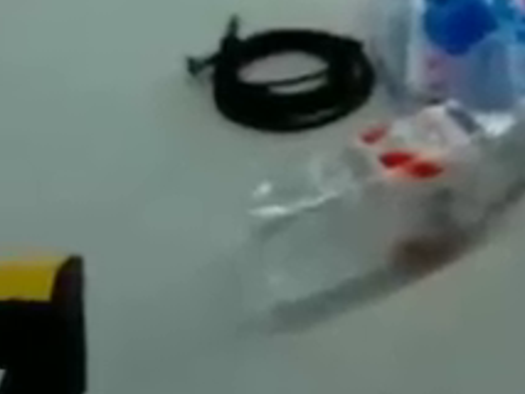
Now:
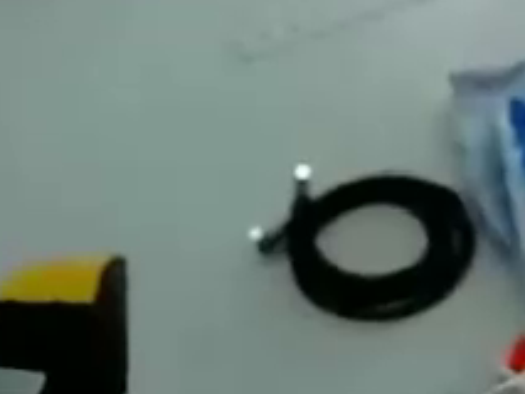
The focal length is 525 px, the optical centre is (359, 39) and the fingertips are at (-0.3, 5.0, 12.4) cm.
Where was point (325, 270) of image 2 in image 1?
[239, 88]
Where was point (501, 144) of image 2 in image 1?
[411, 13]
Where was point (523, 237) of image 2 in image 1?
[410, 74]
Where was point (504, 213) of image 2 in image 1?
[399, 59]
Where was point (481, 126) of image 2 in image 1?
[398, 2]
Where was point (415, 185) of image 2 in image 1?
[330, 39]
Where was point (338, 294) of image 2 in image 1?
[247, 109]
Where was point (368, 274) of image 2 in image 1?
[273, 92]
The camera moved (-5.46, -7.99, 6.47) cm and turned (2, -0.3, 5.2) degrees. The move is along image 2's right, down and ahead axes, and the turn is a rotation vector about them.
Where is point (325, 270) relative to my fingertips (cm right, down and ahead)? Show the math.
In image 1: (239, 88)
Lens distortion: too large to triangulate
Estimated depth ≈ 27.6 cm
Right of the camera ≈ -1.9 cm
Down from the camera ≈ 13.1 cm
Offset = (right, down, depth) - fingertips = (-1.9, 13.1, 27.6) - (-0.3, 5.0, 12.4) = (-1.6, 8.1, 15.2) cm
Is that point where the fingertips would close? no
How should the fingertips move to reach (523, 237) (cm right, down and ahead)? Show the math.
In image 1: (410, 74)
Lens distortion: too large to triangulate
Estimated depth ≈ 26.9 cm
Right of the camera ≈ 9.2 cm
Down from the camera ≈ 11.1 cm
Offset = (right, down, depth) - fingertips = (9.2, 11.1, 26.9) - (-0.3, 5.0, 12.4) = (9.5, 6.1, 14.5) cm
Is that point where the fingertips would close? no
